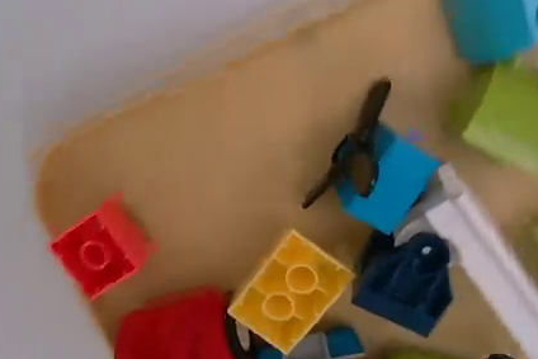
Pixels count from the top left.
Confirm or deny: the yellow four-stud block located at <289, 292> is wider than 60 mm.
nope
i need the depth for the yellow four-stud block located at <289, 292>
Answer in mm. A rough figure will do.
212
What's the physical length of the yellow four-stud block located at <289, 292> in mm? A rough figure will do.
47
